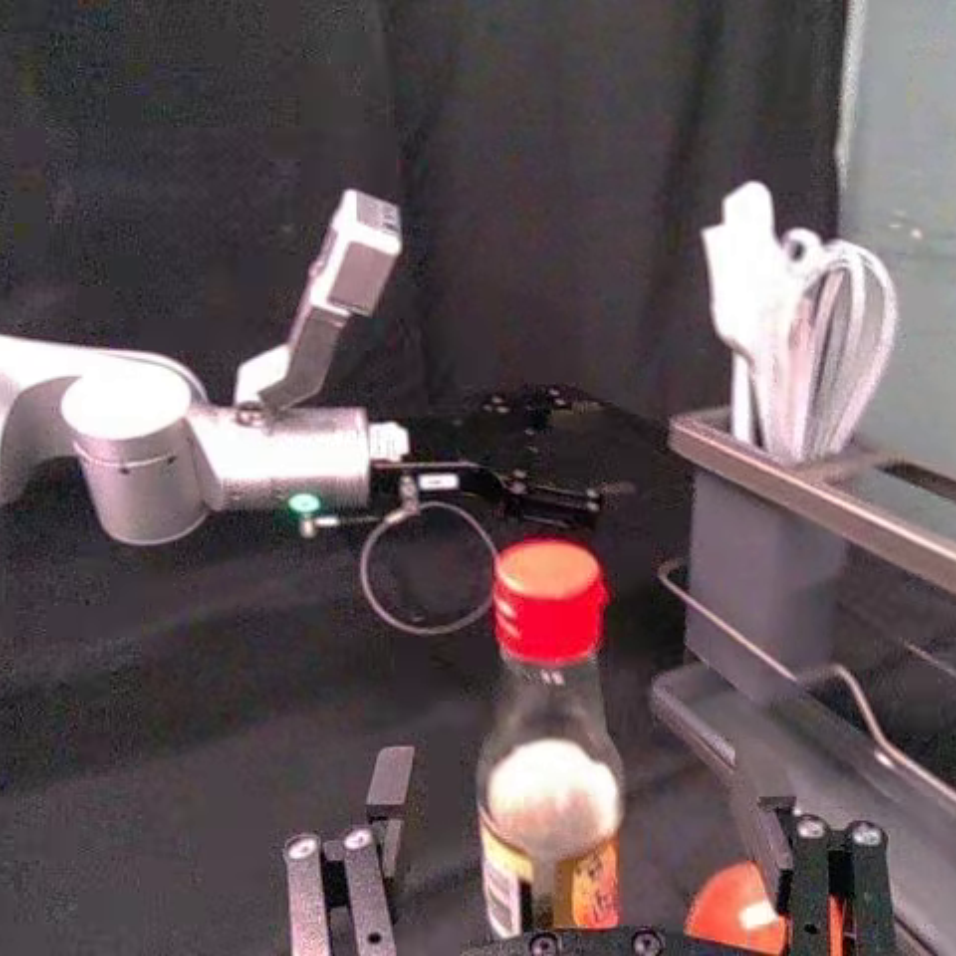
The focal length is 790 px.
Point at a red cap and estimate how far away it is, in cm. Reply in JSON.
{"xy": [548, 586], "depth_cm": 21.1}
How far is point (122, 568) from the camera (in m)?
0.563
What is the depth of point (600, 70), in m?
0.814
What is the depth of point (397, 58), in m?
0.744
